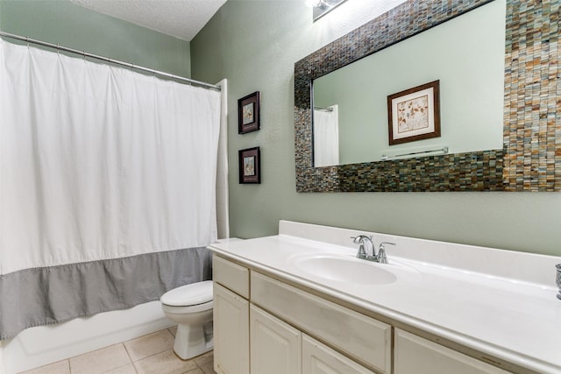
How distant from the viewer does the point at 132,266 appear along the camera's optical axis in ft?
6.39

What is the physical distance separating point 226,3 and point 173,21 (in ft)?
1.92

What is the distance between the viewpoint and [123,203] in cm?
191

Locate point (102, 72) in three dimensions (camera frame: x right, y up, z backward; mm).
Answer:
(-1243, 804, -1841)

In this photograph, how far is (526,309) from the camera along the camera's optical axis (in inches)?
26.5

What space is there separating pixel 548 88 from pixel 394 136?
0.49 meters

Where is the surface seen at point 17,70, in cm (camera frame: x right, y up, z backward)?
(-157, 70, -158)

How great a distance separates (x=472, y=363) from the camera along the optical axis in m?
0.56

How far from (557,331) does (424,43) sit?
1.04 metres

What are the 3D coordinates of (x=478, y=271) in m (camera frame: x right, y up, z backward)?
(0.69, -0.30, -0.92)

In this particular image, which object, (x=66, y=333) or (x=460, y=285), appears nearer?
(x=460, y=285)

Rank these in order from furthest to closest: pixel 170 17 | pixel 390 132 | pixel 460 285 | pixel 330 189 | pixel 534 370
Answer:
pixel 170 17 → pixel 330 189 → pixel 390 132 → pixel 460 285 → pixel 534 370

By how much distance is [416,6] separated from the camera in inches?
42.8

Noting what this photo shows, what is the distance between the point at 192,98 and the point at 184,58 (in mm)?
952

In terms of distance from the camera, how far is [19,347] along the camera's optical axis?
162cm

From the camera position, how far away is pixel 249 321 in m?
1.19

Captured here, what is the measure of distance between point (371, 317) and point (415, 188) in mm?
602

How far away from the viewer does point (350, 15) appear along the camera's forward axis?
1.35 meters

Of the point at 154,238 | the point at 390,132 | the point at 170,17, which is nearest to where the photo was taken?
the point at 390,132

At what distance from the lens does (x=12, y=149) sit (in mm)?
1565

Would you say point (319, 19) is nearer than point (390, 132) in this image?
No

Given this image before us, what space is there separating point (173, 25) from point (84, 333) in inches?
107

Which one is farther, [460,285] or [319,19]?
[319,19]
